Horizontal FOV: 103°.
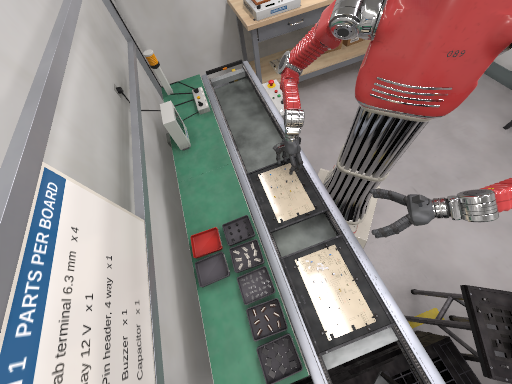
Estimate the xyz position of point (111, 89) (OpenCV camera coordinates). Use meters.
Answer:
(-0.768, -0.545, 1.083)

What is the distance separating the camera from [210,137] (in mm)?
1160

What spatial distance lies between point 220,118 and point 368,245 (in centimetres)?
139.1

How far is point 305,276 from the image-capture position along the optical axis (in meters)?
0.767

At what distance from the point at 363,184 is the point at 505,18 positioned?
2.463 feet

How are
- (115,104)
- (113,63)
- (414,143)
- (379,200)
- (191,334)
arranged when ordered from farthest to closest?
1. (414,143)
2. (379,200)
3. (113,63)
4. (115,104)
5. (191,334)

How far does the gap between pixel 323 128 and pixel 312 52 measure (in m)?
1.438

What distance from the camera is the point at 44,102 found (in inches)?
15.63

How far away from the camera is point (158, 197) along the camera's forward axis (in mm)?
1168

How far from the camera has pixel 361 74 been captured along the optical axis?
690mm

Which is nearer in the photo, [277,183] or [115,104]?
[277,183]

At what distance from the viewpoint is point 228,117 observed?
1.344m

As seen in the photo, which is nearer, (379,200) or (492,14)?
(492,14)

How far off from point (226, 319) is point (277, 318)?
7.14 inches

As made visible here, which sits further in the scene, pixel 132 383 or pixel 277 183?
pixel 277 183

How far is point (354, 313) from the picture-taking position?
27.32 inches

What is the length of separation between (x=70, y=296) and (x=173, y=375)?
0.664 metres

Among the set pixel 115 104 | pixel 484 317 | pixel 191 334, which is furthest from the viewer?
pixel 115 104

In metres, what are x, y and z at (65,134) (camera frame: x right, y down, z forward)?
(-0.611, -0.185, 0.654)

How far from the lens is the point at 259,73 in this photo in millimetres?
2037

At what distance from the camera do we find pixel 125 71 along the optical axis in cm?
138.2

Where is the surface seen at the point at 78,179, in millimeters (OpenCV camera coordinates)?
(-557, -39, 639)

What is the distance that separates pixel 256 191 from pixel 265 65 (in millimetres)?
2031
